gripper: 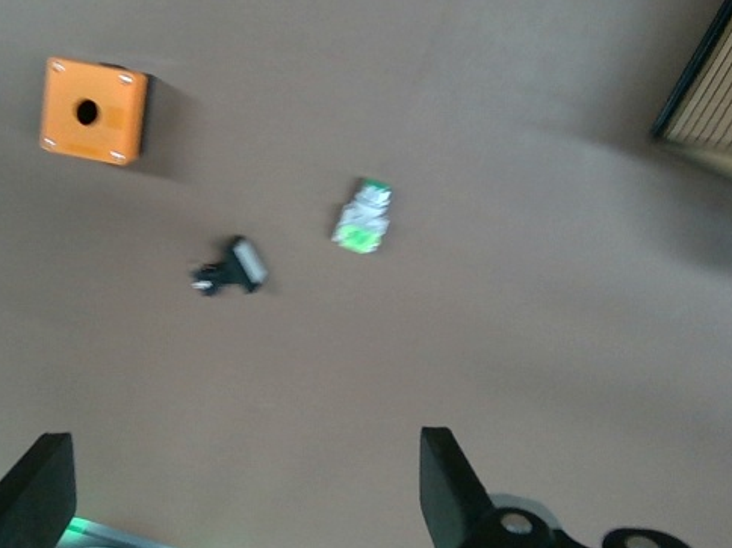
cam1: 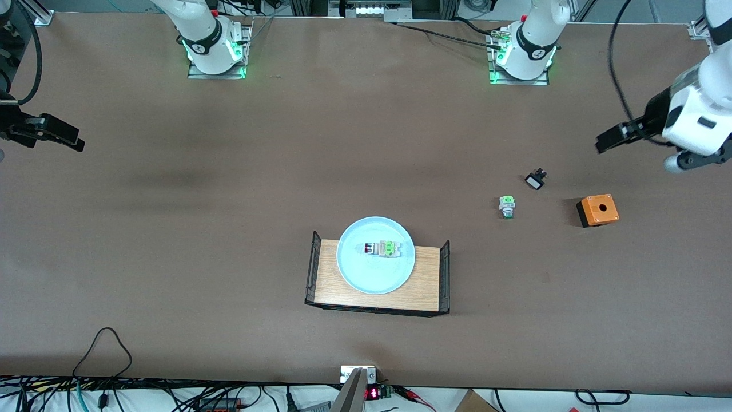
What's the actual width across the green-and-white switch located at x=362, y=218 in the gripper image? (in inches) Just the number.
1.8

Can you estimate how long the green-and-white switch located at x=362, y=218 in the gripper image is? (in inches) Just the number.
2.7

